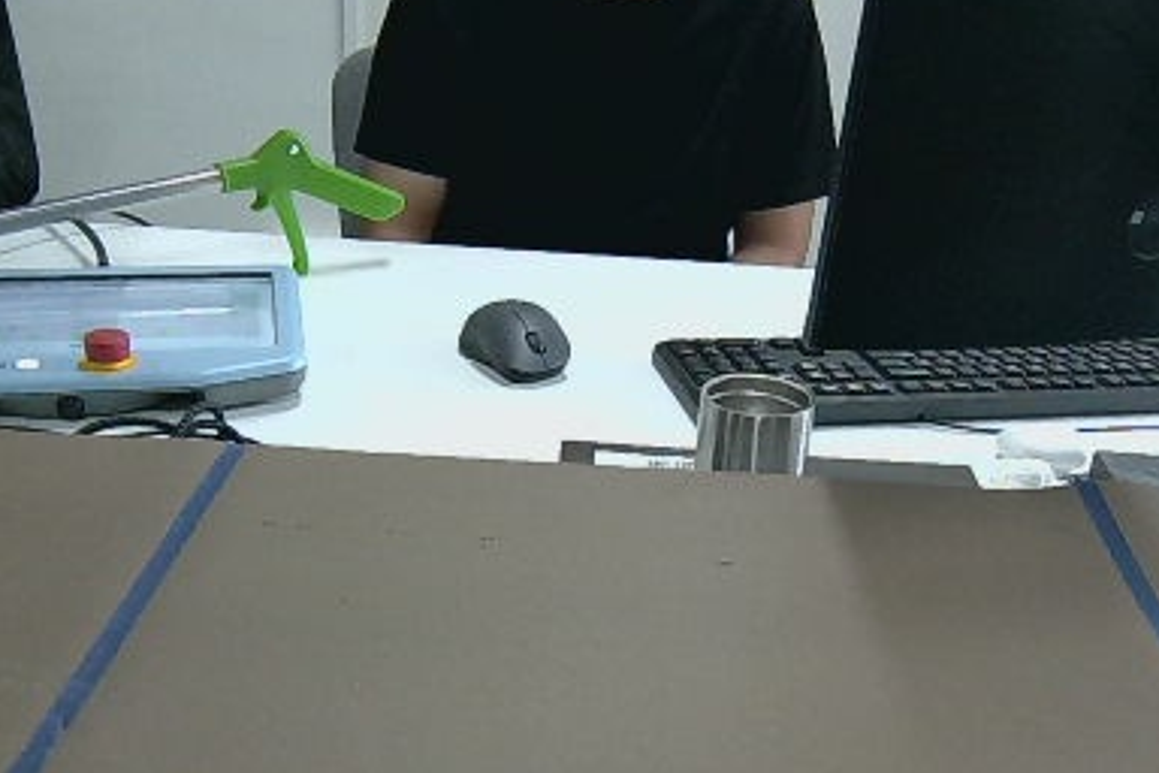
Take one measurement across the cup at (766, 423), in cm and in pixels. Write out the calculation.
Real span ≈ 5.6 cm
Edges: (697, 419), (809, 426)
Span in pixels = √((809 - 697)² + (426 - 419)²) = 112 px
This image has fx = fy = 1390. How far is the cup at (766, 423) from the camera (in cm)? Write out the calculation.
Distance = focal length · real span / span in pixels = 1390 · 5.6 / 112 = 69.5 cm
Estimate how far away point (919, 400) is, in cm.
98.9
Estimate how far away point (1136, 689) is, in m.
0.516
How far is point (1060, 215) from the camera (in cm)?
71.4
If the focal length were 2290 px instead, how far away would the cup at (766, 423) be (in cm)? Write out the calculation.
Distance = focal length · real span / span in pixels = 2290 · 5.6 / 112 = 114.5 cm
